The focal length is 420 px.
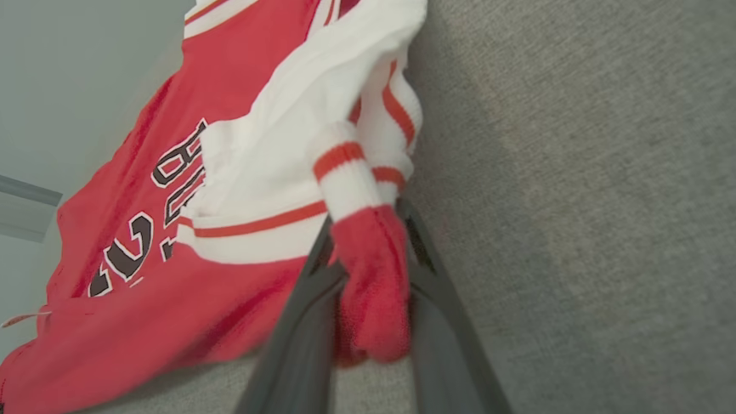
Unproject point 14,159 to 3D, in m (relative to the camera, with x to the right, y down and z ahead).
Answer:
(-0.664, -0.088, 0.744)

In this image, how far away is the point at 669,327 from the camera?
9.0cm

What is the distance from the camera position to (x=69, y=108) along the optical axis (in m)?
0.68

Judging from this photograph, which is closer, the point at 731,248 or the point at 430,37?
the point at 731,248

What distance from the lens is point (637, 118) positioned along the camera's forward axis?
0.319 feet

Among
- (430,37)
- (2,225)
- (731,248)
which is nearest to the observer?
(731,248)

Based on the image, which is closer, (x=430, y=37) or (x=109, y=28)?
(x=430, y=37)

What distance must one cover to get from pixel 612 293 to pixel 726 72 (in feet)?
0.18

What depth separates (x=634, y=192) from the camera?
96 mm

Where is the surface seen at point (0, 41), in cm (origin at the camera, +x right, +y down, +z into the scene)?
(-53.0, -23.8, 55.4)

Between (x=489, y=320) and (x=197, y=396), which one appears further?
(x=197, y=396)

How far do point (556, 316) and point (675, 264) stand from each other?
28 millimetres

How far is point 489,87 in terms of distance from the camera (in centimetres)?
12.3

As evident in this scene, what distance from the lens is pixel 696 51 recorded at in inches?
3.62

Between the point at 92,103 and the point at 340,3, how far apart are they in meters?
0.71

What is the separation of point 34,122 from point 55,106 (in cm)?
5.7

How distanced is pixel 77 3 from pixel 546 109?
675mm

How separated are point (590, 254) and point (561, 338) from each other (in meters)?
0.02

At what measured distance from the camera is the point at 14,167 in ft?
2.50

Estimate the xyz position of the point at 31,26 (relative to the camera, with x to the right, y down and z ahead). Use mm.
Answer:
(-479, -255, 549)

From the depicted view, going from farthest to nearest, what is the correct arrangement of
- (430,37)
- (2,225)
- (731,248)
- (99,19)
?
(2,225) → (99,19) → (430,37) → (731,248)

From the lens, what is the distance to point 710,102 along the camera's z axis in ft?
0.29

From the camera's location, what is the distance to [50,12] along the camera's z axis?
0.54 meters
